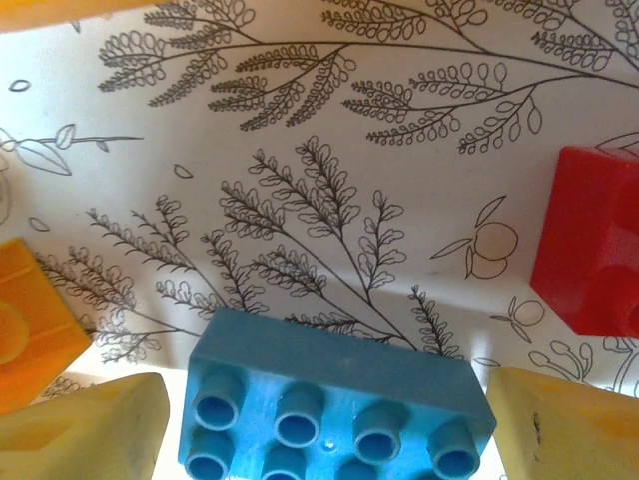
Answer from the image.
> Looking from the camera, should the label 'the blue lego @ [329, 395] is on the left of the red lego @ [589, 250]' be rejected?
No.
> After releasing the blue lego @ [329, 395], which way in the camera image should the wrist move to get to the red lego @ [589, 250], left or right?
Right.
